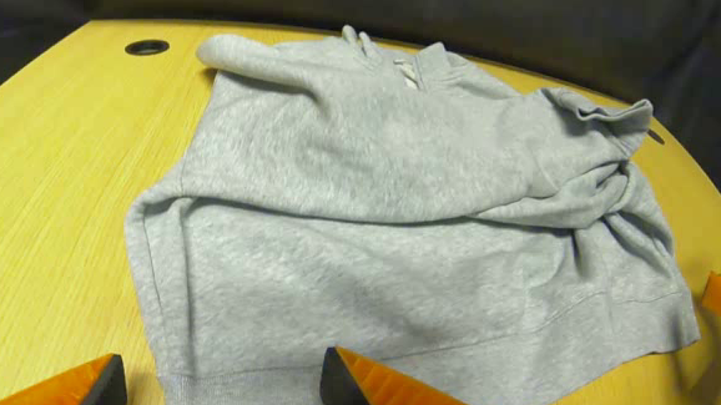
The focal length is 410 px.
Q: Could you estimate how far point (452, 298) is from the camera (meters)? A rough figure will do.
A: 0.19 meters
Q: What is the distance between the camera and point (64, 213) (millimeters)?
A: 188 millimeters
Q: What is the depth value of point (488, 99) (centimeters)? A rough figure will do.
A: 42 centimeters
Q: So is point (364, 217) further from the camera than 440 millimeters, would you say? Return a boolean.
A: false
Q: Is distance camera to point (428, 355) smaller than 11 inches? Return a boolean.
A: true
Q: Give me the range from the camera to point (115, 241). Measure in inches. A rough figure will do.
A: 7 inches
